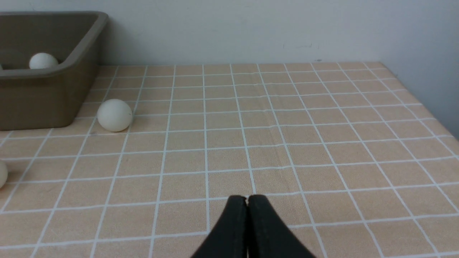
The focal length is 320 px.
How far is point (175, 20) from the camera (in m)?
0.527
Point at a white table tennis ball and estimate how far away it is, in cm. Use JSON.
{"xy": [113, 112], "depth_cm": 39.2}
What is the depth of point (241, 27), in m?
0.535
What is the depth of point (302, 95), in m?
0.482
